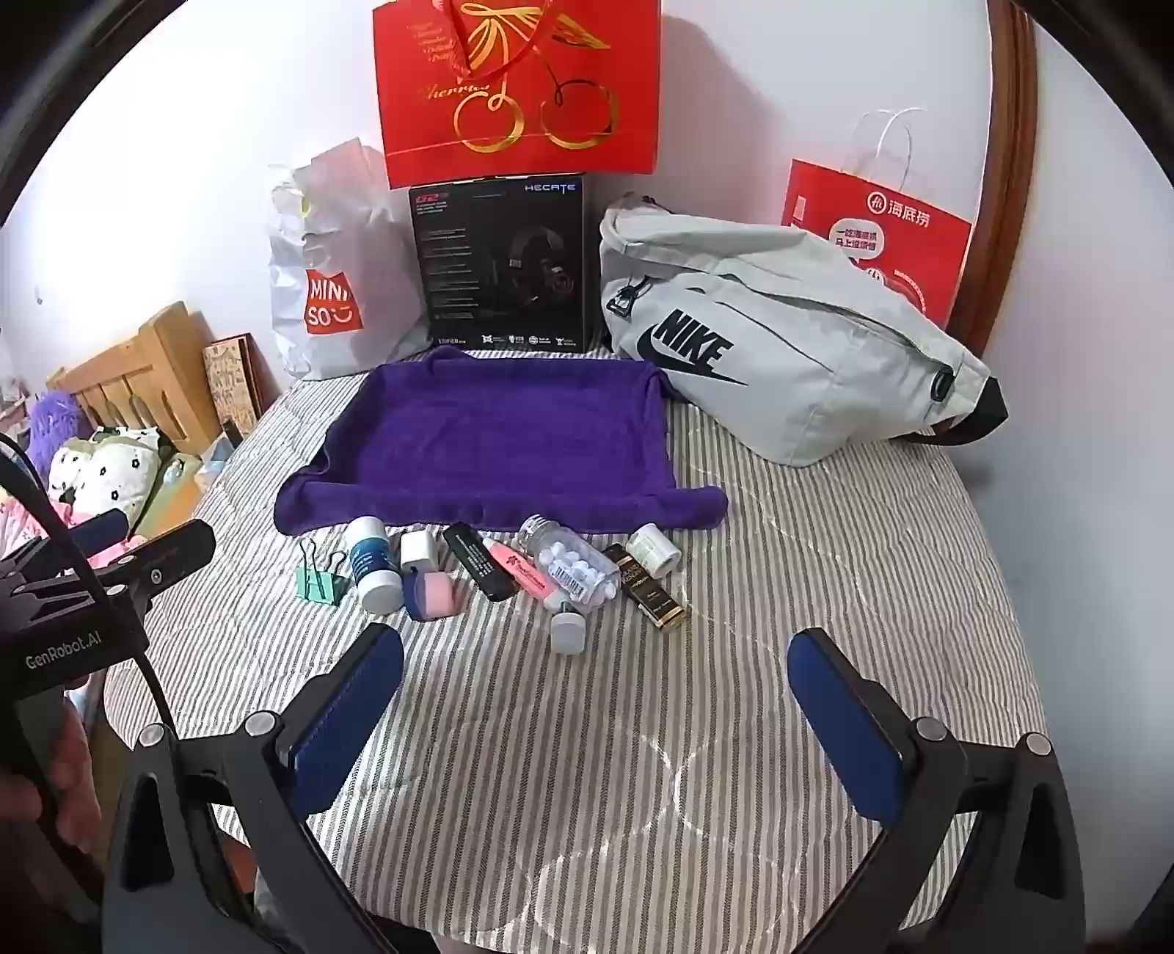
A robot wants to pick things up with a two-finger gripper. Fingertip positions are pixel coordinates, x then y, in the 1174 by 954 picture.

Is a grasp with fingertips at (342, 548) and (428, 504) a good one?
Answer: No

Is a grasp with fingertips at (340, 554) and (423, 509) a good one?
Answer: No

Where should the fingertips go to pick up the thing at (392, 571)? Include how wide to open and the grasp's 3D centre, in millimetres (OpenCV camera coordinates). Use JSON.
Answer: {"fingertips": [[352, 594], [453, 551]], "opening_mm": 90, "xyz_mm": [-151, 58, 326]}

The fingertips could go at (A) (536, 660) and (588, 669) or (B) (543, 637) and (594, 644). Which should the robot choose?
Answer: B

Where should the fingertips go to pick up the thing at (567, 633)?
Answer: [[538, 638], [599, 638]]

